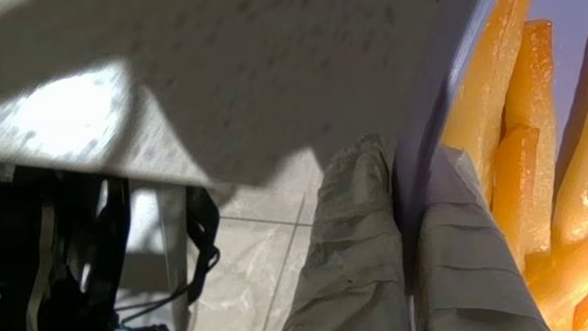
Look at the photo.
How far back from the lens is the spot at x=565, y=57?
Answer:
152 mm
Compare the spot at x=155, y=286 with the spot at x=525, y=109: which one is closer to the camera?
Answer:
the spot at x=525, y=109
Can you tell if the spot at x=343, y=117 is closer to the camera than the spot at x=539, y=247? Return a boolean.
Answer:
false
